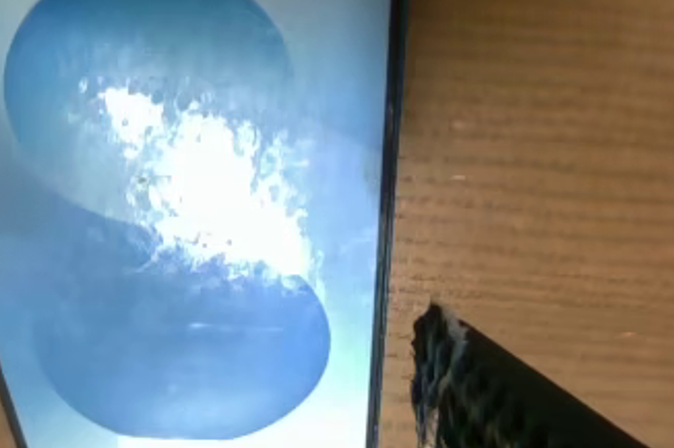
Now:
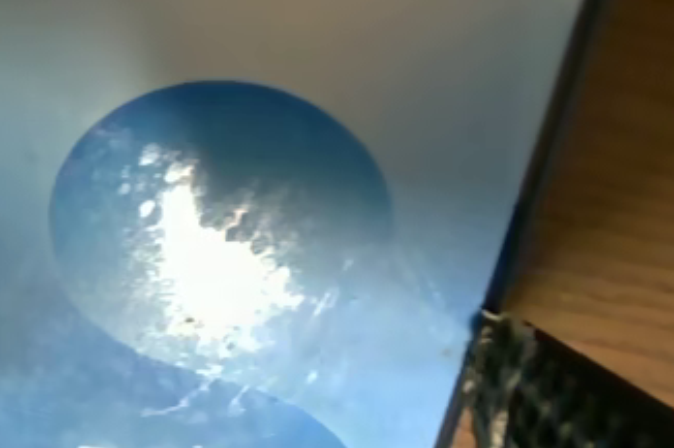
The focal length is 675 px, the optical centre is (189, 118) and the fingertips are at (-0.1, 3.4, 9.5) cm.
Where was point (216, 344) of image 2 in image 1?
[169, 198]
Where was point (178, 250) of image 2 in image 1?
[118, 118]
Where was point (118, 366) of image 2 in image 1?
[92, 233]
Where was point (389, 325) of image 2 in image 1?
[311, 157]
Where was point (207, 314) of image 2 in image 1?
[155, 172]
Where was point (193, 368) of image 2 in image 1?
[154, 224]
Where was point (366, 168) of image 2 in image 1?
[256, 14]
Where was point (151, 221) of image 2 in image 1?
[91, 95]
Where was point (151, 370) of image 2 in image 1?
[120, 232]
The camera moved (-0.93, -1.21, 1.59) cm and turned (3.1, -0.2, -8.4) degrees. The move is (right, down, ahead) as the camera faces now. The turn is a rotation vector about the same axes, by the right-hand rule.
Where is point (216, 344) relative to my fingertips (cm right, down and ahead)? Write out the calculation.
Same point in image 1: (169, 198)
Lens distortion: small
Without the rotation = (169, 198) rotated by (-3.1, 0.2, 8.4) degrees = (157, 232)
Disparity in y = 232 - 344 = -112 px
Pixels from centre = 232 - 118 = 114 px
Depth = (focal length * move down - pixels from centre * move ahead) / disparity = (675 * (-1.21) - 114 * 1.59) / (-112) = (-816.75 - 181.26) / (-112) = -998.01 / (-112) = 8.9 cm
Right of the camera = (x - centre x) * depth / focal length = (216 - 189) * 8.9 / 675 = 0.4 cm
Down from the camera = (y - centre y) * depth / focal length = (344 - 118) * 8.9 / 675 = 3.0 cm
Offset = (right, down, depth) - fingertips = (0.4, 3.0, 8.9) - (-0.1, 3.4, 9.5) = (0.5, -0.4, -0.6) cm
Would the fingertips close on that exact spot? yes
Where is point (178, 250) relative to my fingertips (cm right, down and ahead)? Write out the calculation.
Same point in image 1: (118, 118)
Lens distortion: small
Without the rotation = (118, 118) rotated by (-3.1, 0.2, 8.4) degrees = (118, 144)
Disparity in y = 144 - 250 = -106 px
Pixels from centre = 144 - 118 = 26 px
Depth = (focal length * move down - pixels from centre * move ahead) / disparity = (675 * (-1.21) - 26 * 1.59) / (-106) = (-816.75 - 41.34) / (-106) = -858.09 / (-106) = 8.1 cm
Right of the camera = (x - centre x) * depth / focal length = (178 - 189) * 8.1 / 675 = -0.1 cm
Down from the camera = (y - centre y) * depth / focal length = (250 - 118) * 8.1 / 675 = 1.6 cm
Offset = (right, down, depth) - fingertips = (-0.1, 1.6, 8.1) - (-0.1, 3.4, 9.5) = (0.0, -1.8, -1.4) cm
Would the fingertips close on that exact spot? no
